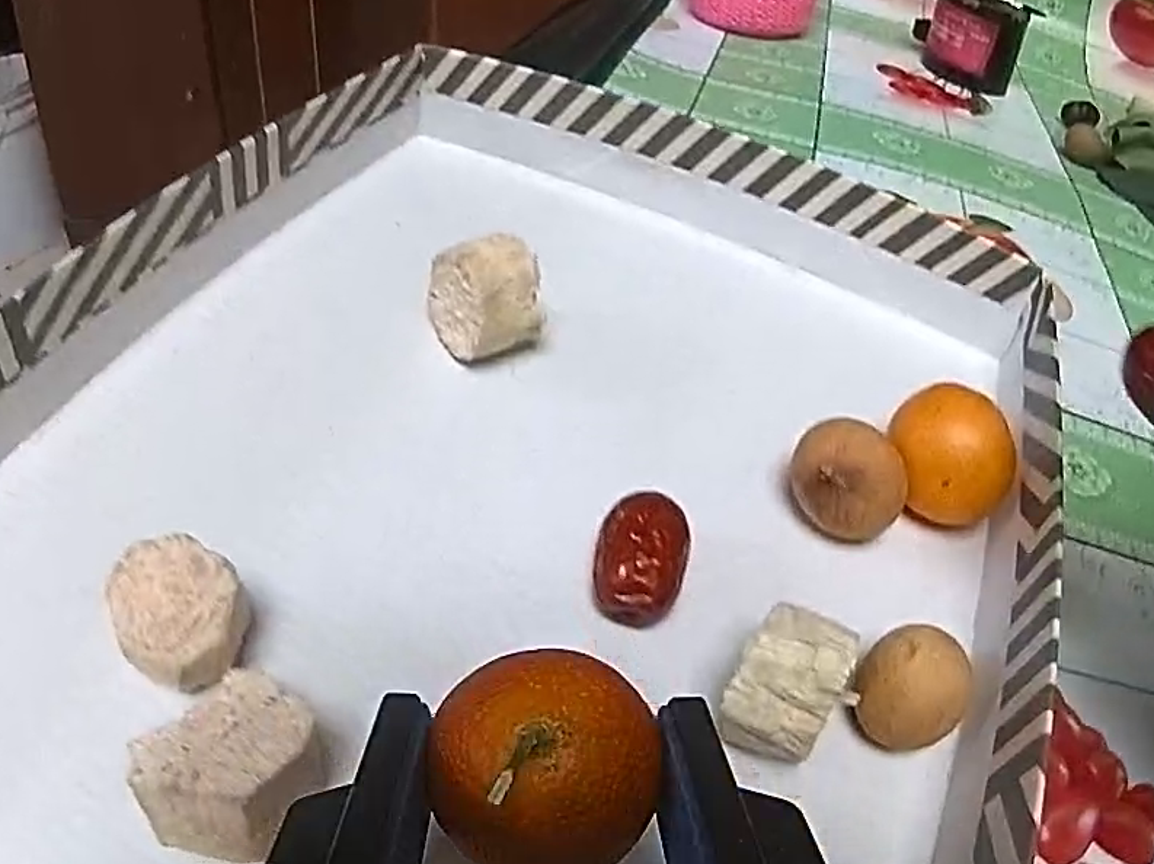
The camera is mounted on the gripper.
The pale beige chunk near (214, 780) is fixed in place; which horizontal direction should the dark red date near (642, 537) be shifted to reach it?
Left
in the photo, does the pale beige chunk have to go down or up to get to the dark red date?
Up
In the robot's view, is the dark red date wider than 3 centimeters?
No
